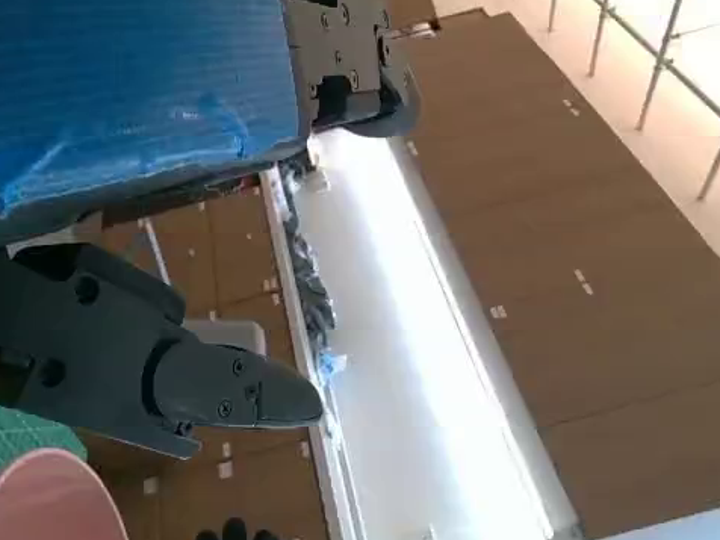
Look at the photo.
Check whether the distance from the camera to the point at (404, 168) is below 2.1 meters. No
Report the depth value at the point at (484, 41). Somewhere near 3.53 meters.
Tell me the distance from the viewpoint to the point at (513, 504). Depth: 2.05 meters.
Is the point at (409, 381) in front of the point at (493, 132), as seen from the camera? Yes
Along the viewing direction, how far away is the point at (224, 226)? Somewhere near 2.65 meters.
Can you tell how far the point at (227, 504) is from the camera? 1.84 meters, roughly.
